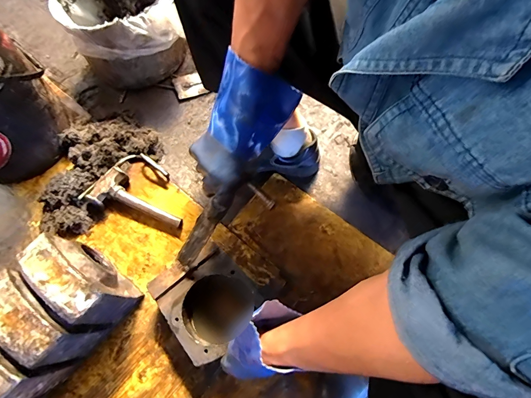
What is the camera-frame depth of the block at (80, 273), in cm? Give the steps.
Edge pixels: (34, 239), (117, 322)
Physical span parallel to the image plane ≈ 21.6 cm
Span in the image = √((117 - 34)² + (322 - 239)²) = 117 px
Focal length ≈ 310 px
Depth = focal length × physical span / span in the image = 310 × 21.6 / 117 = 57.2 cm
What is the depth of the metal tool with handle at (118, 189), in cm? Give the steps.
Edge pixels: (79, 195), (182, 225)
Physical span parallel to the image plane ≈ 24.8 cm
Span in the image = √((182 - 79)² + (225 - 195)²) = 107 px
Depth = focal length × physical span / span in the image = 310 × 24.8 / 107 = 71.9 cm
